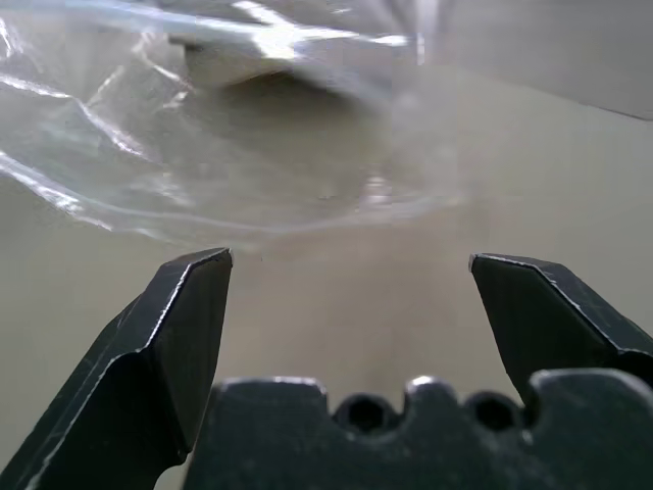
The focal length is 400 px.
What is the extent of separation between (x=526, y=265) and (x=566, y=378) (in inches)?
1.20

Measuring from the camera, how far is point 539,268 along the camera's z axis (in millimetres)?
76

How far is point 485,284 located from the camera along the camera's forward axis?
3.85 inches

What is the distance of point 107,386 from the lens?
5.5 cm

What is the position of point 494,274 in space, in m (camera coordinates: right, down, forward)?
(0.040, 0.007, 0.092)

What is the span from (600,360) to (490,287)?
35mm

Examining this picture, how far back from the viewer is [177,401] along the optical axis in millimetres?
63

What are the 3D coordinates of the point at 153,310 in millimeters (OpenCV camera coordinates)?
(-27, 11, 64)

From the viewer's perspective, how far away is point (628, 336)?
61 mm

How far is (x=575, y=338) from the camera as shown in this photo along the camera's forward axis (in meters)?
0.07

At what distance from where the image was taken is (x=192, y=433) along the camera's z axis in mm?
68

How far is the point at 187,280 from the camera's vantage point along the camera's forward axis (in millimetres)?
72

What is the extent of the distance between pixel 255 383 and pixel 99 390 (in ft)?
0.07

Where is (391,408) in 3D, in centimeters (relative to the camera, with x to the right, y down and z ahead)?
(1.0, 2.3, 5.7)

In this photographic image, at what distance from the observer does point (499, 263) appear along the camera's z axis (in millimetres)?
89
